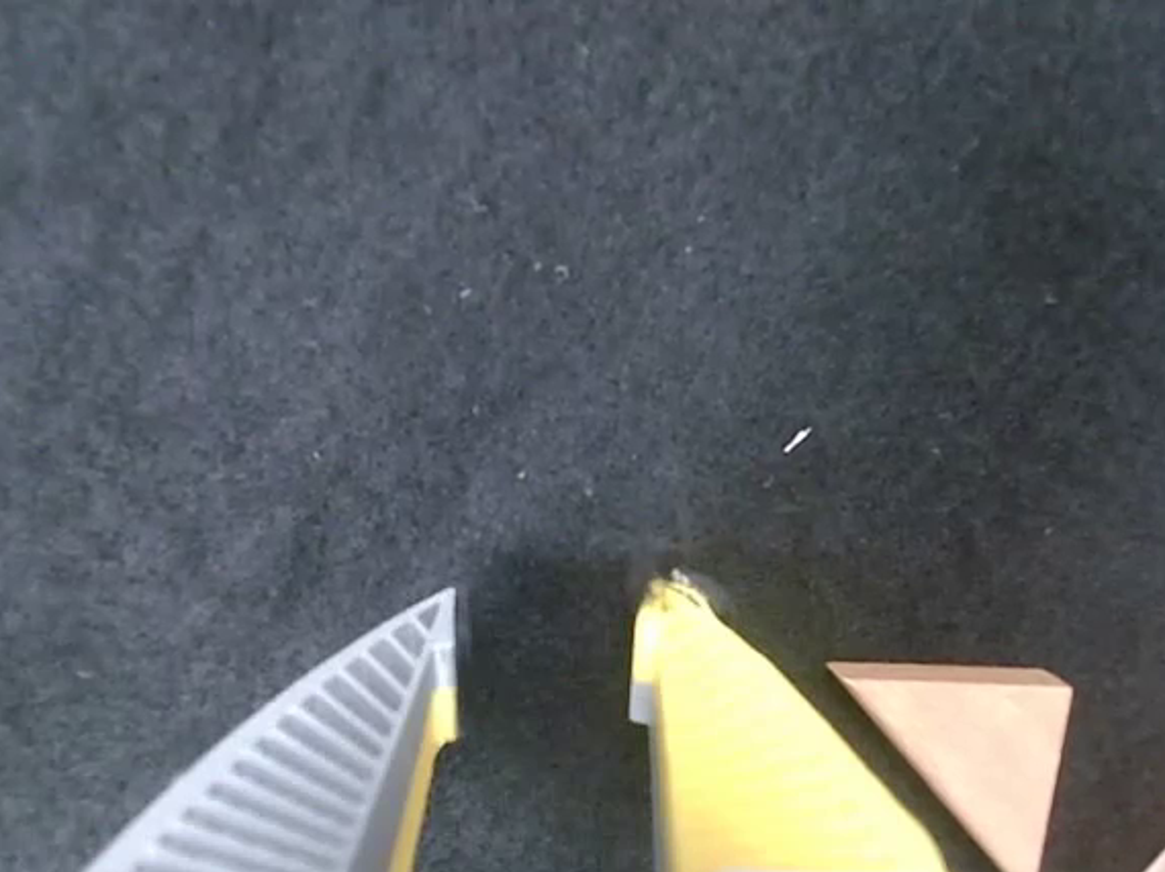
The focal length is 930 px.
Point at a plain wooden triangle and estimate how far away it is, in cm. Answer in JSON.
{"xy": [967, 746], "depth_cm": 13.3}
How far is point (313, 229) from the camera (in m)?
0.12
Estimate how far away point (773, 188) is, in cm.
12.3
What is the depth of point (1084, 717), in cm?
14.0
